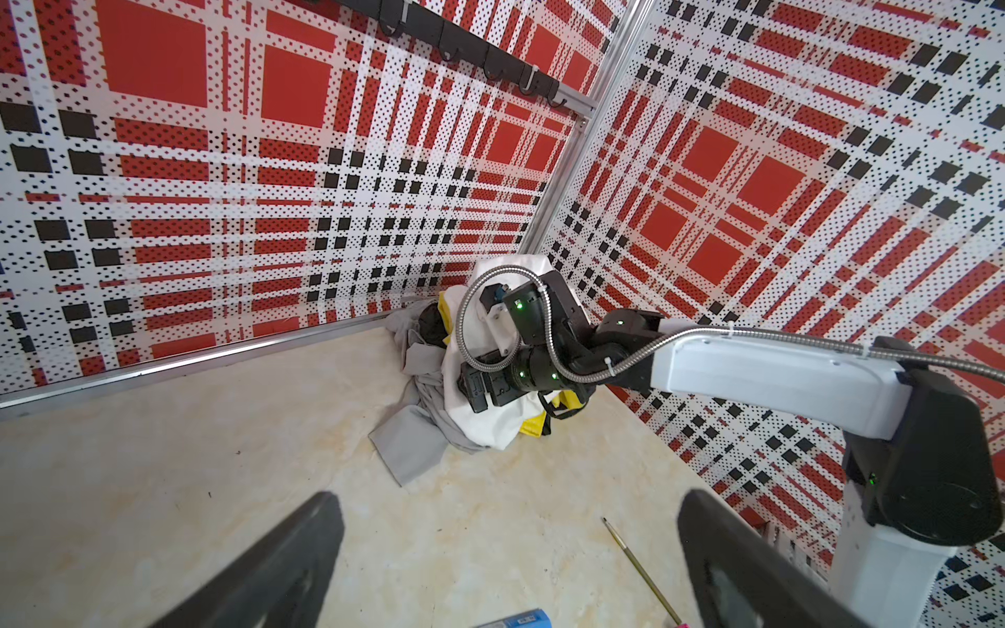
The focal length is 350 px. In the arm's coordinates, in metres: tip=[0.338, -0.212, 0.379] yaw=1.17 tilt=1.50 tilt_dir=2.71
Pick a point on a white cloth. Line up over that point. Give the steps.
White cloth: at (490, 428)
Where the gripper would land: below the image
Gap right in the image ≈ 0.088 m
Gap up in the image ≈ 0.297 m
Image right, in the arm's axes = (cos(yaw), sin(yaw)) = (cos(1.17), sin(1.17)) = (0.390, 0.921)
Image up, in the arm's axes = (-sin(yaw), cos(yaw)) = (-0.921, 0.390)
Move = gap right * image right + gap up * image up = 0.088 * (0.390, 0.921) + 0.297 * (-0.921, 0.390) = (-0.239, 0.197) m
Target = tip + move = (0.338, -0.212) + (-0.239, 0.197) = (0.099, -0.015) m
Length of the move = sqrt((-0.239)^2 + 0.197^2) = 0.310 m
Already lined up (within 0.02 m)? 0.310 >= 0.02, so no
